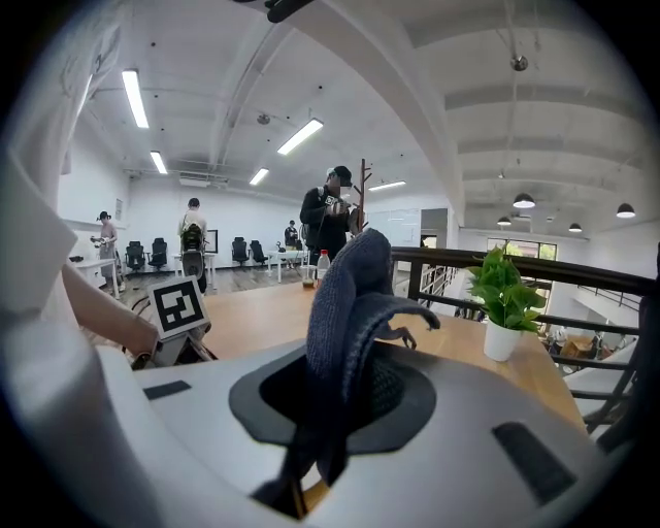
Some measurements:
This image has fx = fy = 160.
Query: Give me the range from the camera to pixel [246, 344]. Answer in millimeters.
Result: approximately 338 millimeters
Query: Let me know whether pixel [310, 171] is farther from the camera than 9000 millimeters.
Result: nope
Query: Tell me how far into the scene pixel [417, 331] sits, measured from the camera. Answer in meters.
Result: approximately 0.435 meters
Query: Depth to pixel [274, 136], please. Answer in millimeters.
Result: approximately 3130 millimeters
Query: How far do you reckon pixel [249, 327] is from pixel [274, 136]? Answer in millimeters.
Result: approximately 4413 millimeters
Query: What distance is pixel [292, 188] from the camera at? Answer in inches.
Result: approximately 236.3 inches
